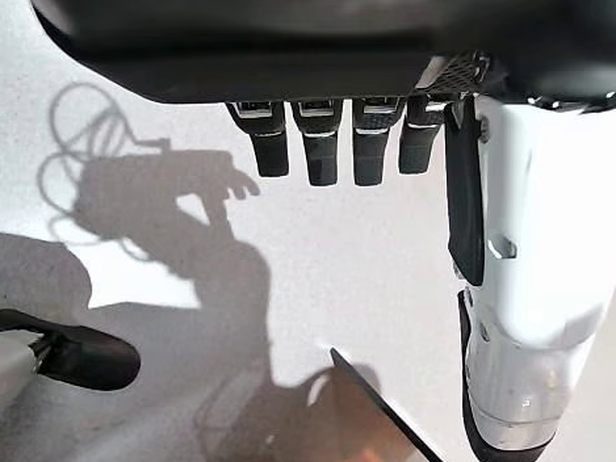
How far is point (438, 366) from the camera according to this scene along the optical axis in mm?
774

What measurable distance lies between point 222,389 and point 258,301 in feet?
0.426

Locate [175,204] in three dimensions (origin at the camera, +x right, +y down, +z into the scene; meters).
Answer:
(-0.186, -0.039, 0.621)

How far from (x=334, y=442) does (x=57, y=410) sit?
1.272 feet

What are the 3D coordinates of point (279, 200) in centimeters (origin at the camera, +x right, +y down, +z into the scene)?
(-4.5, -4.9, 68.0)

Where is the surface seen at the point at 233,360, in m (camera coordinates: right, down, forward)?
(-0.107, 0.186, 0.641)

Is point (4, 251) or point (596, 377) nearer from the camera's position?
point (4, 251)

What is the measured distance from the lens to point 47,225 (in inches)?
22.24

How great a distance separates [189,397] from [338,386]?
227mm

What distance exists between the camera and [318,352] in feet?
2.267

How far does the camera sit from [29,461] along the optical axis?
54.9 cm

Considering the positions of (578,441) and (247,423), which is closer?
(247,423)

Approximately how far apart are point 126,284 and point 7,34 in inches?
13.61

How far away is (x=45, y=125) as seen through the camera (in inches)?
22.35

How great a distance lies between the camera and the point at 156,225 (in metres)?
0.611

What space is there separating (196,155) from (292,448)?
0.459 meters

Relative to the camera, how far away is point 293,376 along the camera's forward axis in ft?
2.209

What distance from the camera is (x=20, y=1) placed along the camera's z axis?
561 mm

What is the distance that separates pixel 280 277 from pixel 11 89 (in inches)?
16.74

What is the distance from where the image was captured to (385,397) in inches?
28.76
